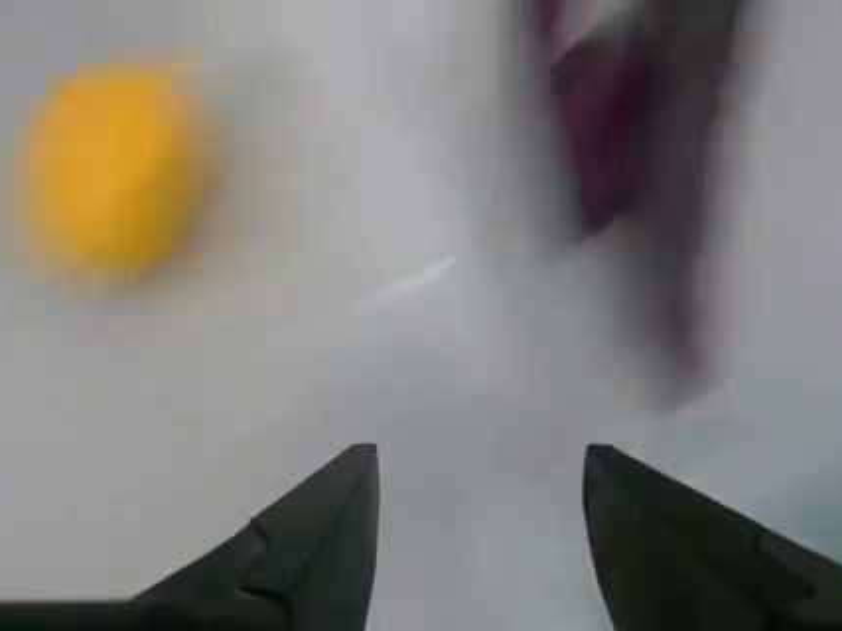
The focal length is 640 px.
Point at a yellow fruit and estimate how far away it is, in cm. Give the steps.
Location: (111, 154)
Opposite edges: (112, 66), (112, 279)
Span in the image = 279 - 66 = 213 px
Physical span ~ 6.2 cm
Depth = focal length * physical span / span in the image = 640 * 6.2 / 213 = 18.6 cm
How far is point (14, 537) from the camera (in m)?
0.220
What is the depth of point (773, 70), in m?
0.225
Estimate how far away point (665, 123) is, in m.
0.224
